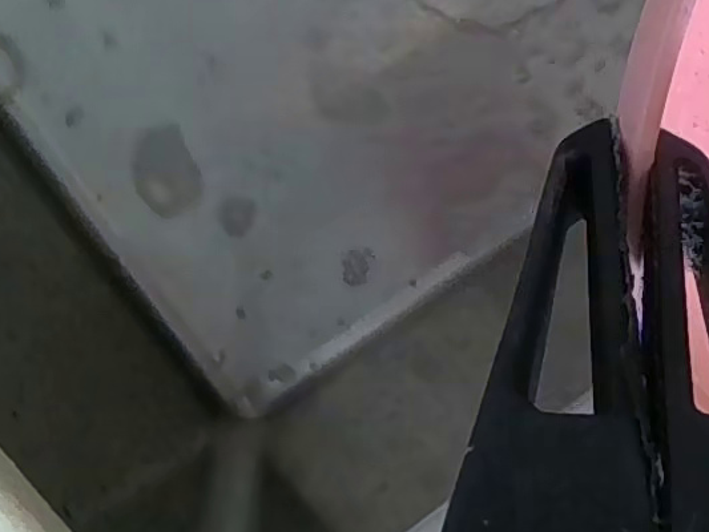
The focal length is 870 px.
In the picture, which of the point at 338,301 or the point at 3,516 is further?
the point at 338,301

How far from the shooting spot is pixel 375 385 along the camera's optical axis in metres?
0.46

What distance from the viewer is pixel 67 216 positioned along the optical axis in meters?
0.48

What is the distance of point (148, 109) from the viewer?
474 mm

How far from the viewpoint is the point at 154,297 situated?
48.5cm

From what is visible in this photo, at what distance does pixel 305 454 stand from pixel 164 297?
114 millimetres

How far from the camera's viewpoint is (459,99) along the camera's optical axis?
484mm

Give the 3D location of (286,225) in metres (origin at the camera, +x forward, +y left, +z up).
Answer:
(0.485, 0.034, 0.023)

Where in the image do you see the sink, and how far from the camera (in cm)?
(120, 35), 46.9 cm

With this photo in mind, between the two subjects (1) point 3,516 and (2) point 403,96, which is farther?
(2) point 403,96

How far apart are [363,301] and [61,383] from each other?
0.18m

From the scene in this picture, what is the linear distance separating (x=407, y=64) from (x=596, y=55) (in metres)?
0.11

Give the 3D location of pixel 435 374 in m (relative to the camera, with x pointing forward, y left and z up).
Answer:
(0.440, -0.042, -0.054)

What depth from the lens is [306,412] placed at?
0.47 meters

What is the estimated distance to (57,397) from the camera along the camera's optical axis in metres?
0.35

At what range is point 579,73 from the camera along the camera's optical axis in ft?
1.59

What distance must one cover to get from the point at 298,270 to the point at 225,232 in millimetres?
43
